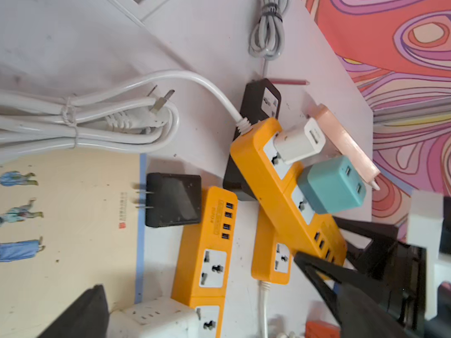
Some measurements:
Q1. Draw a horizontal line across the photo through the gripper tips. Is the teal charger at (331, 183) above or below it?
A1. above

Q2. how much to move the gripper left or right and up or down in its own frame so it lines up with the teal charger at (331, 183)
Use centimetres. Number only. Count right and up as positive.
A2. [10.0, -5.4]

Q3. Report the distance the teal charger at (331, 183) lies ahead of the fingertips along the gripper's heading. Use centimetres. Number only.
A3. 15.0

